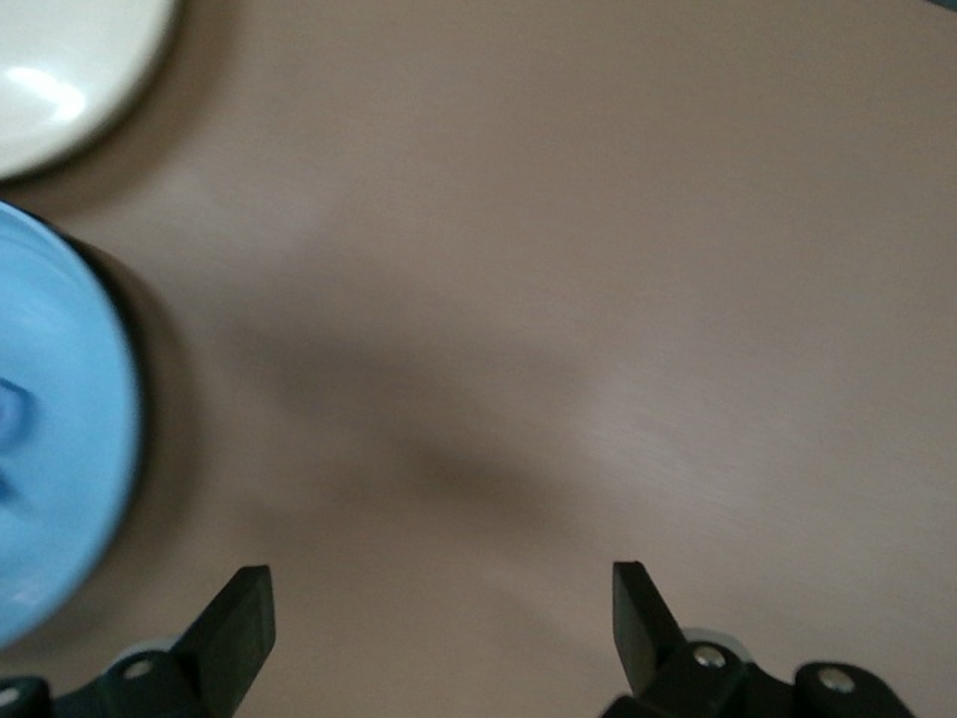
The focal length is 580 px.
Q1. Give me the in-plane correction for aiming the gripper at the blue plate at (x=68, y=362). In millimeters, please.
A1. 172 mm left, 48 mm up

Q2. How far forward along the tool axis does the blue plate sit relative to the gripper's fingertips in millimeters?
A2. 98 mm

